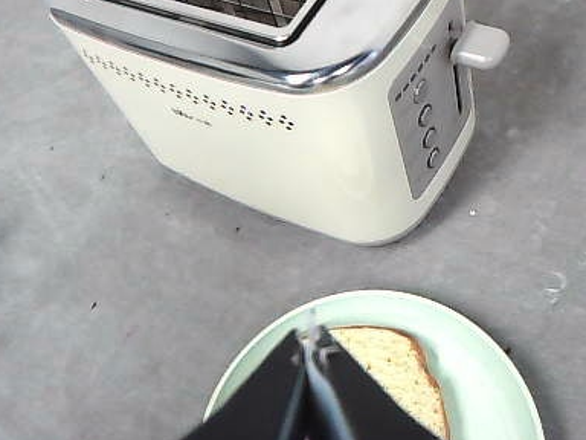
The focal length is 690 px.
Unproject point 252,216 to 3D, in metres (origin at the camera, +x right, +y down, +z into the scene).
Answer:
(-0.032, -0.003, 0.537)

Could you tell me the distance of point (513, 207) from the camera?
18.78 inches

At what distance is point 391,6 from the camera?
0.352 meters

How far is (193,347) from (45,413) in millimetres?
114

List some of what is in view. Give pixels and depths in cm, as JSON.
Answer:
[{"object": "bread", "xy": [399, 378], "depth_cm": 41.3}, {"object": "plate", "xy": [496, 384], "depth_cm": 40.2}]

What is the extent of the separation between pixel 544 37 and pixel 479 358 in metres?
0.283

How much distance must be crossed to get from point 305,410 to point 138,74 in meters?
0.346

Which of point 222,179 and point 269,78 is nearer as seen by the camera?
point 269,78

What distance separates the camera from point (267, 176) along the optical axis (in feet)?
1.484

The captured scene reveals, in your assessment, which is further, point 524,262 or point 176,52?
point 524,262

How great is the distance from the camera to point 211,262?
0.525 meters

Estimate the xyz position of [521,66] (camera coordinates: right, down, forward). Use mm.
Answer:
(181, -122, 540)

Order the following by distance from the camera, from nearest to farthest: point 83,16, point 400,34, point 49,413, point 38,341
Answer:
1. point 400,34
2. point 83,16
3. point 49,413
4. point 38,341

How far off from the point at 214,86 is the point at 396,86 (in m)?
0.100

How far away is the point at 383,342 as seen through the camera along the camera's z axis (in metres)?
0.428

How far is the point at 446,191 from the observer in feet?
1.638

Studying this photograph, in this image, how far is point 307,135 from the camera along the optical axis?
0.379m

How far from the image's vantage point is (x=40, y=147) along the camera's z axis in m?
0.648
